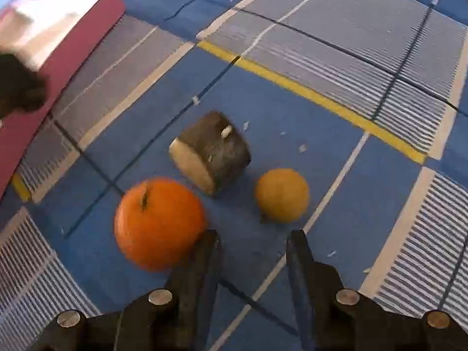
The width across the small yellow fruit works out to 1.0 inches.
Comparing the small yellow fruit and the orange, the smaller distance from the camera belongs to the orange.
The distance separating the small yellow fruit located at (282, 195) and the orange located at (159, 223) is roughly 2.1 inches.
